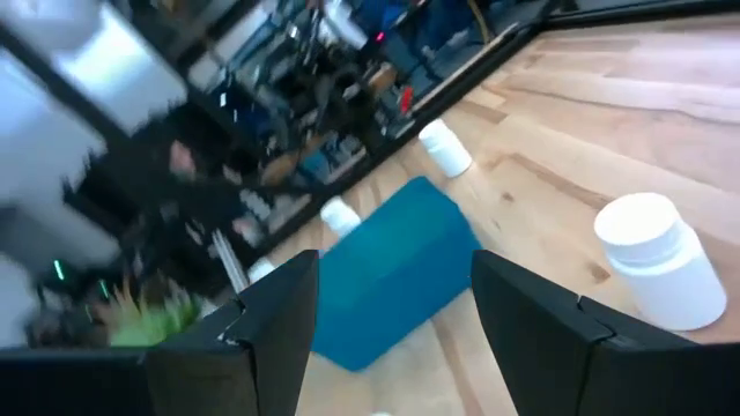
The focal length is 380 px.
Checking: how far is point (305, 390) from my camera right now?
(a) 27 cm (b) 38 cm (c) 19 cm (d) 13 cm

(b) 38 cm

How far is the bottle near (653, 260) from where the picture was taken?
(a) 9 cm (b) 18 cm (c) 5 cm

(b) 18 cm

what depth is point (185, 198) at
(a) 38 cm (b) 74 cm (c) 146 cm

(b) 74 cm

What distance is there between point (345, 81) and the bottle near (653, 260)?
(a) 46 cm (b) 71 cm (c) 29 cm

(a) 46 cm

For this image, is the camera closer to point (345, 81) or not, when compared with point (426, 110)?
(a) Yes (b) No

(a) Yes

how far past point (568, 75) is point (143, 64), depth-wise
(a) 249 cm (b) 113 cm

(a) 249 cm

Point (481, 31) — depth?
(a) 104 cm (b) 412 cm (c) 207 cm (d) 52 cm

(b) 412 cm

what is distance between point (143, 64) and point (568, 75)
(a) 214 cm (b) 337 cm (c) 136 cm (d) 87 cm

(b) 337 cm

